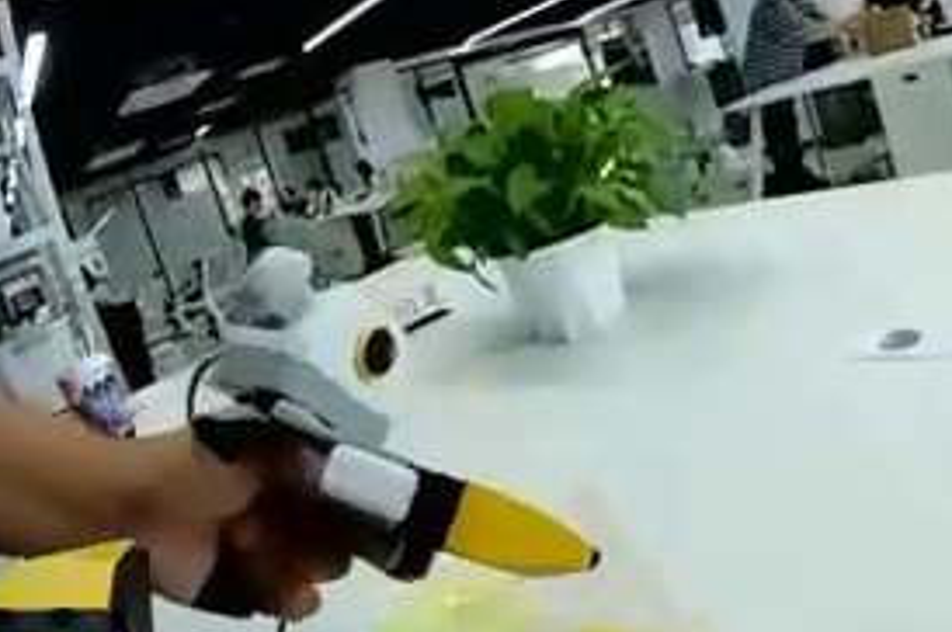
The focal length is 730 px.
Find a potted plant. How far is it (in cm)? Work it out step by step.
Location: (547, 175)
Edges: (492, 266), (647, 111)
Span in pixels = sqrt((647 - 492)^2 + (266 - 111)^2) = 219 px
Real span ≈ 27.3 cm
Distance from the camera = focal length * real span / span in pixels = 730 * 27.3 / 219 = 91.0 cm
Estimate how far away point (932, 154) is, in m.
3.003
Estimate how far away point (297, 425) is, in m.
0.260
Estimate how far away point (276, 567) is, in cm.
27.0
